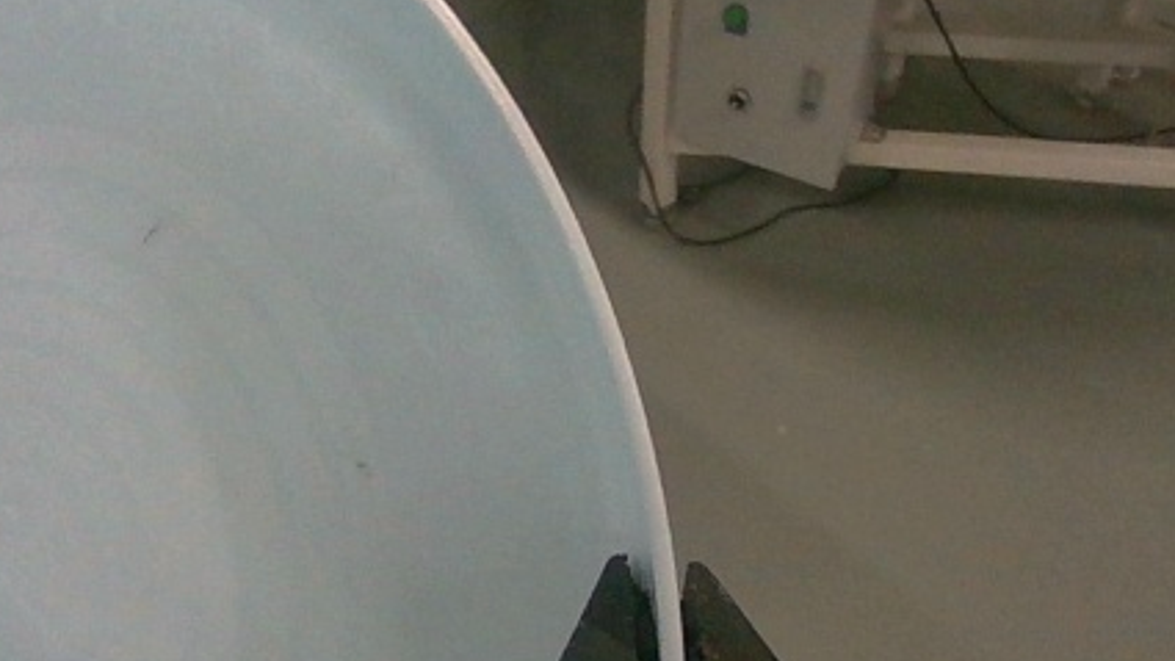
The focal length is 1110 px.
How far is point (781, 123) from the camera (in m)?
1.518
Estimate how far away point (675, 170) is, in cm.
168.8
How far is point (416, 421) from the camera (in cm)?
10.9
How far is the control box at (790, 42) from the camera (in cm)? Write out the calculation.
True span ≈ 26.1 cm
Endpoints: (681, 15), (874, 63)
Apparent span = √((874 - 681)² + (63 - 15)²) = 199 px
Distance from the camera = focal length × true span / apparent span = 1110 × 26.1 / 199 = 145.6 cm
